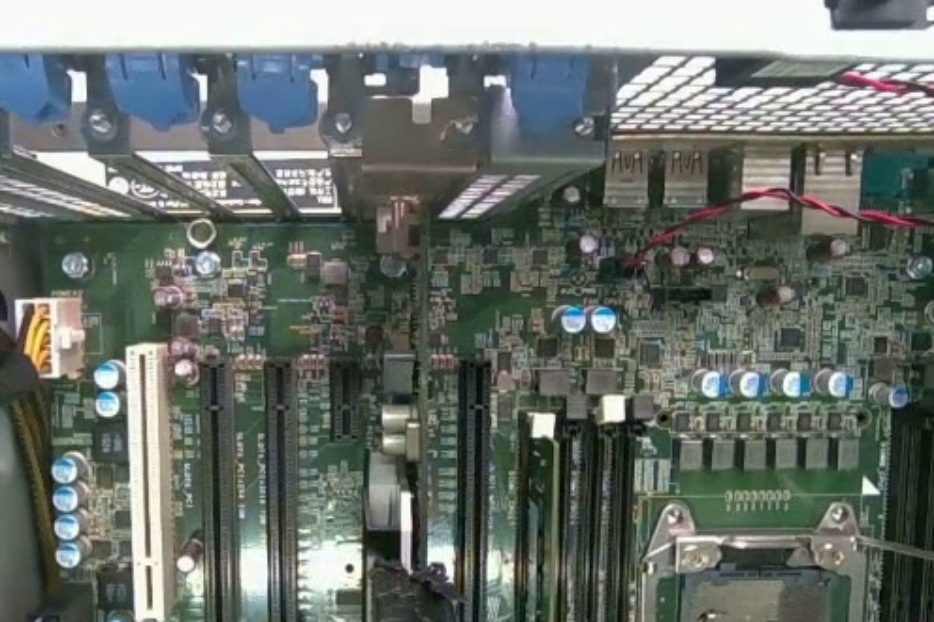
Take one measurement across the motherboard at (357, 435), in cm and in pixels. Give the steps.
Physical size: about 27.5 cm
Edges: (53, 418), (889, 467)
Size in pixels = sqrt((889 - 53)^2 + (467 - 418)^2) = 837 px
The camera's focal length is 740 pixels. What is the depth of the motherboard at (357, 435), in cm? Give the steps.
Distance from the camera = focal length * physical size / size in pixels = 740 * 27.5 / 837 = 24.3 cm
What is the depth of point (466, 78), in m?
0.122
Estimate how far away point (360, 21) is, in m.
0.083
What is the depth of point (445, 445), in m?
0.238
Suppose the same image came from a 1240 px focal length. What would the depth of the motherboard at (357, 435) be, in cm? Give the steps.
Distance from the camera = focal length * physical size / size in pixels = 1240 * 27.5 / 837 = 40.7 cm
